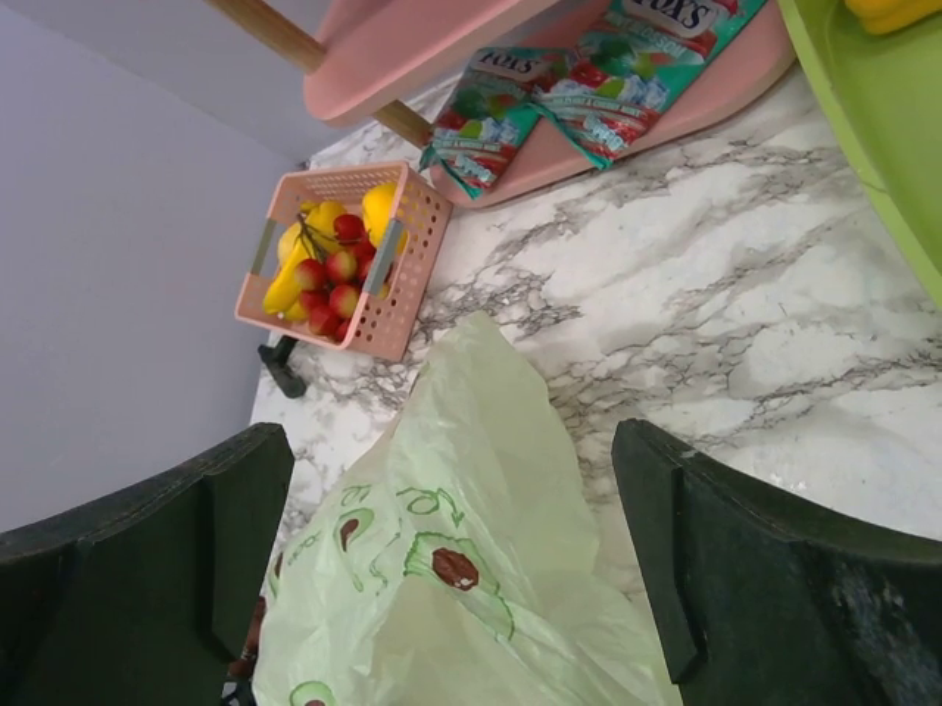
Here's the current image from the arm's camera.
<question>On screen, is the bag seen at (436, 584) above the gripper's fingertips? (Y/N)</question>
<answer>N</answer>
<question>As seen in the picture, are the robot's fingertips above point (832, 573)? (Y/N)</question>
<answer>Y</answer>
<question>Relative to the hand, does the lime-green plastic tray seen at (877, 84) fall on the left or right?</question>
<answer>Right</answer>
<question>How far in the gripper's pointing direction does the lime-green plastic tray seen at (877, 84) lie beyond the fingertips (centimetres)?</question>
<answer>About 30.0 centimetres</answer>
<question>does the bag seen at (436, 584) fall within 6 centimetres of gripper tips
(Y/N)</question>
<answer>N</answer>
